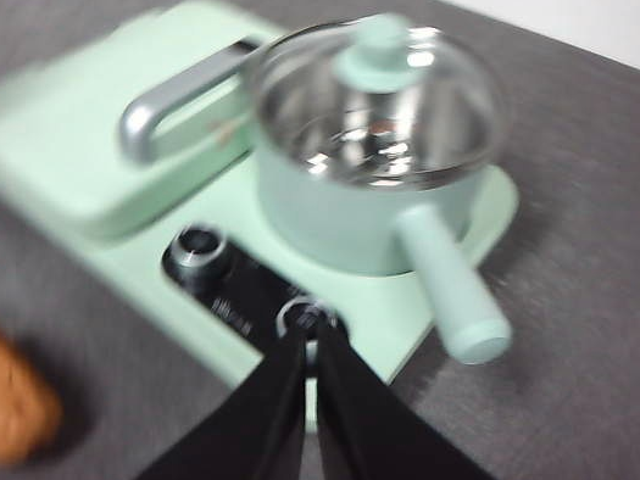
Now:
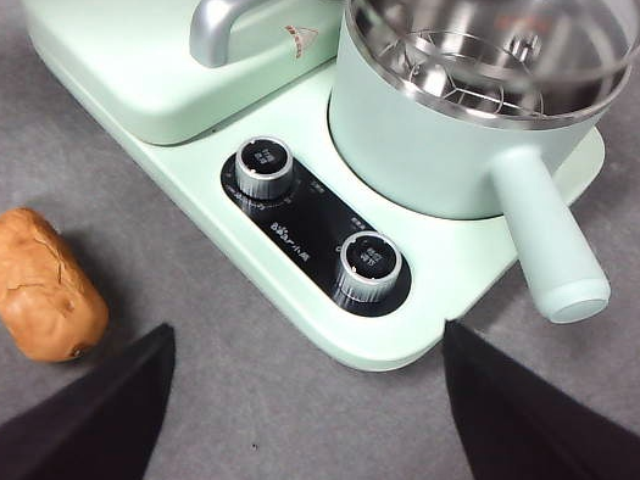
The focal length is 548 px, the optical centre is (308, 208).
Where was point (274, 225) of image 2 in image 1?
[215, 305]
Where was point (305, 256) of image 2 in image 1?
[247, 328]
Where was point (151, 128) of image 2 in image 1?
[91, 230]
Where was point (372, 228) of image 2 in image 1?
[305, 294]
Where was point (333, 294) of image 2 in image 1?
hidden
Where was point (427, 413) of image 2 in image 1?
hidden
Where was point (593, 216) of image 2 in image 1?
[521, 253]
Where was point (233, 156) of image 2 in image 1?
[169, 246]
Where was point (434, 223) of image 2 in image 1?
[364, 282]
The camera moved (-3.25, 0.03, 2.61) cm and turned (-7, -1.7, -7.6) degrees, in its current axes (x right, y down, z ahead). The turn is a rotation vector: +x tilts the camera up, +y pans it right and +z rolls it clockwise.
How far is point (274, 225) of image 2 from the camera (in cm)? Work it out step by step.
Match in image 1: (215, 305)
Lens distortion: small
Corrected for the turn = (215, 305) rotated by (7, 1.7, 7.6) degrees = (225, 225)
Parallax in x = 225 - 274 = -49 px
Pixels from centre = 225 - 308 = -83 px
Depth = (focal length * move right - pixels from centre * move ahead) / parallax = (548 * (-3.25) - (-83) * 2.61) / (-49) = (-1781 - (-216.63)) / (-49) = -1564.37 / (-49) = 31.9 cm
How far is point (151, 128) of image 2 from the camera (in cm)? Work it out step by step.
Match in image 1: (91, 230)
Lens distortion: small
Corrected for the turn = (91, 230) rotated by (7, 1.7, 7.6) degrees = (112, 136)
Parallax in x = 112 - 151 = -39 px
Pixels from centre = 112 - 308 = -196 px
Depth = (focal length * move right - pixels from centre * move ahead) / parallax = (548 * (-3.25) - (-196) * 2.61) / (-39) = (-1781 - (-511.56)) / (-39) = -1269.44 / (-39) = 32.5 cm
